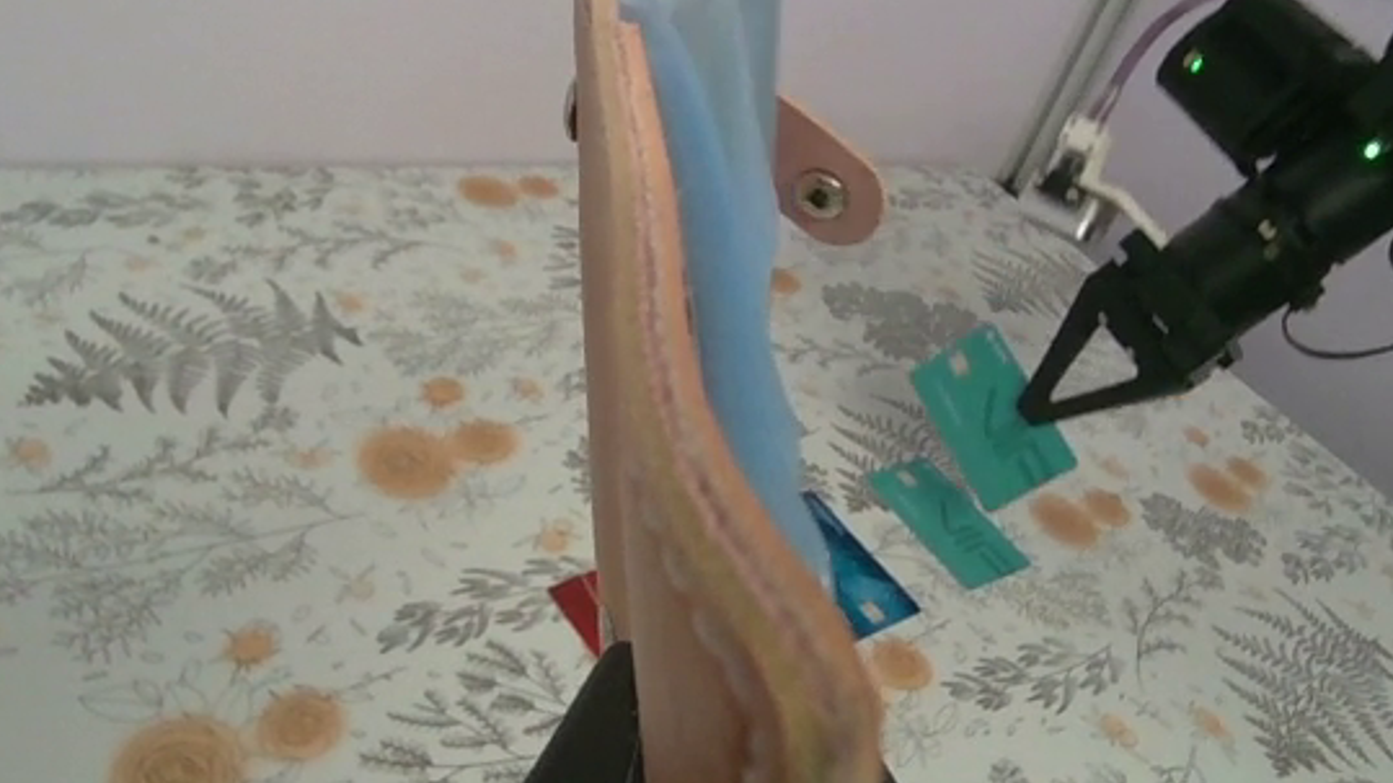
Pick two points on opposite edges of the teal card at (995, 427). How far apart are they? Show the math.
True size ≈ 8.5 cm
Edge pixels: (948, 349), (1034, 490)
Size in pixels = √((1034 − 948)² + (490 − 349)²) = 165 px
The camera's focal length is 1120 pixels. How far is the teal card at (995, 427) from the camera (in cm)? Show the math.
Depth = focal length × true size / size in pixels = 1120 × 8.5 / 165 = 57.7 cm
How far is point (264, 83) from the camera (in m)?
0.652
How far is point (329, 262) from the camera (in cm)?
62.1
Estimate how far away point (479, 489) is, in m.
0.514
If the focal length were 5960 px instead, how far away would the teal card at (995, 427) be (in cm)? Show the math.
Depth = focal length × true size / size in pixels = 5960 × 8.5 / 165 = 307.0 cm
